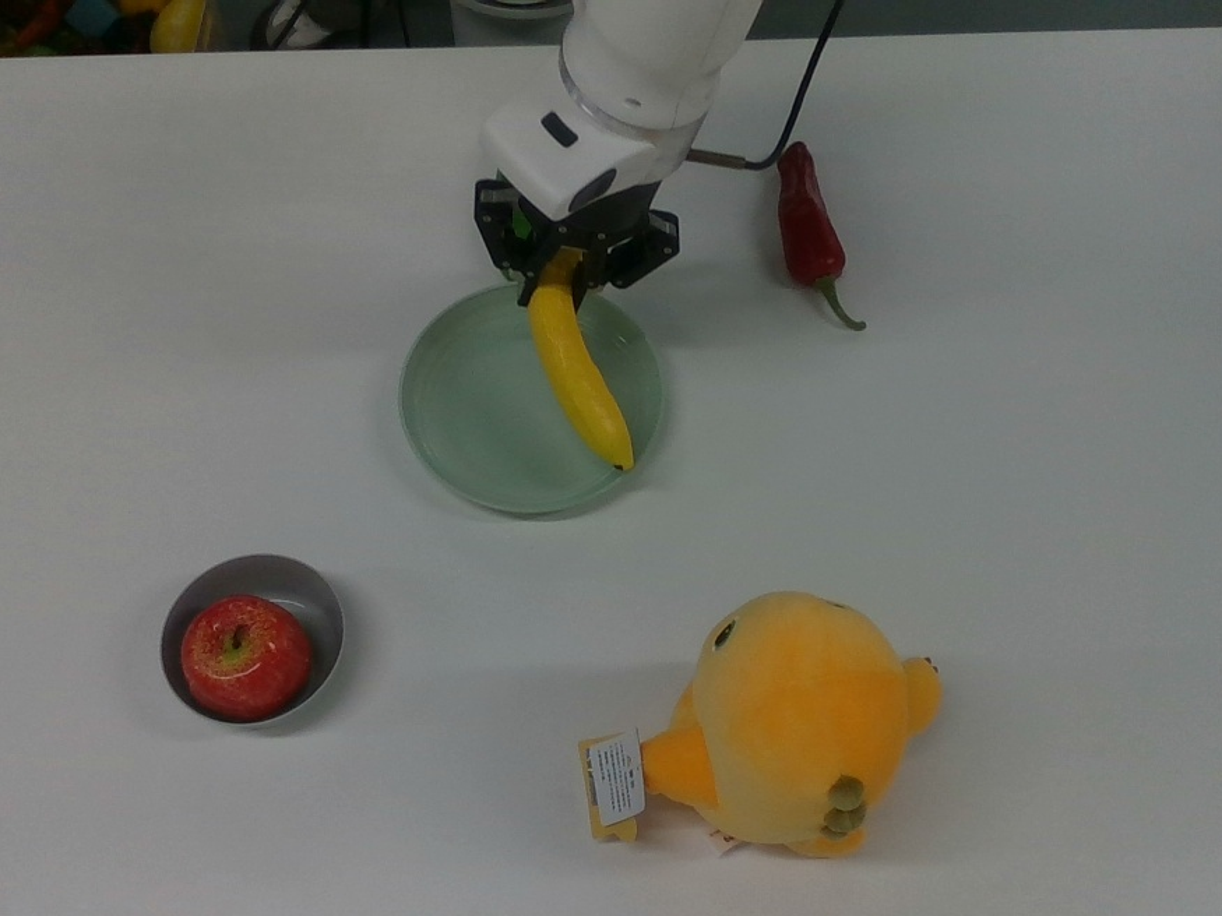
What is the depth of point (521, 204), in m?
0.771
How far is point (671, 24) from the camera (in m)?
0.598
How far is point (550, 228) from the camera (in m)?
0.780
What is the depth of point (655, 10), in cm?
59.3
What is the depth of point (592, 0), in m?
0.618
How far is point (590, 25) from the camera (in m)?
0.632
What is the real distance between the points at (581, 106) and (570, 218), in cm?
9.1
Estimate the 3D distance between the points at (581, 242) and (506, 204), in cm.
5.5
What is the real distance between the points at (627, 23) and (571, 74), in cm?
6.1
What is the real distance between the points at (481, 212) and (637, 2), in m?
0.211
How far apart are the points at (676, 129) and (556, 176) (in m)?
0.071
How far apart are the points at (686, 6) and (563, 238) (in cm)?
21.8
